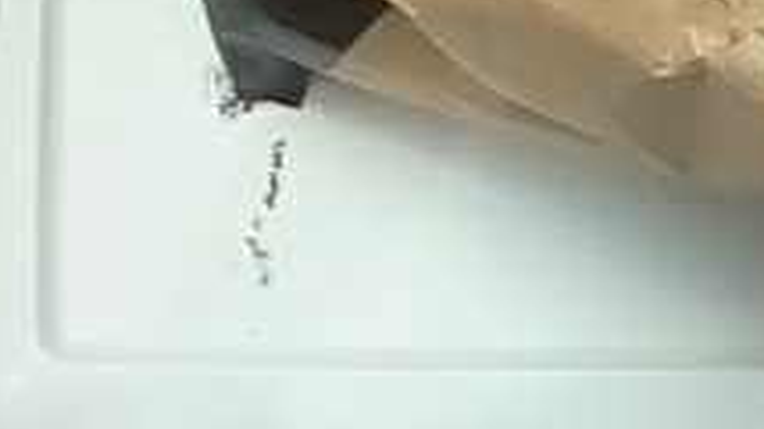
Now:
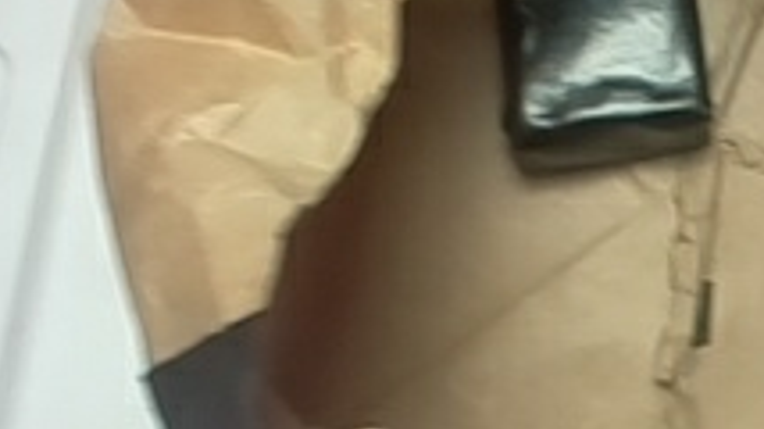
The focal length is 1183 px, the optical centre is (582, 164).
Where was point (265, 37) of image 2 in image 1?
out of view
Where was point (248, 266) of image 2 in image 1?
out of view
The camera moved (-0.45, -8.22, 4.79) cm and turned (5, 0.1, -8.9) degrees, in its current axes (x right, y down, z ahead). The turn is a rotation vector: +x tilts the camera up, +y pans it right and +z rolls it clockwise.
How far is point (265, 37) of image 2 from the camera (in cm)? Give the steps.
In image 1: out of view, so can't triangulate
Depth: about 15.9 cm
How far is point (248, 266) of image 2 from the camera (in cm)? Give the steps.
In image 1: out of view, so can't triangulate
Depth: about 13.5 cm
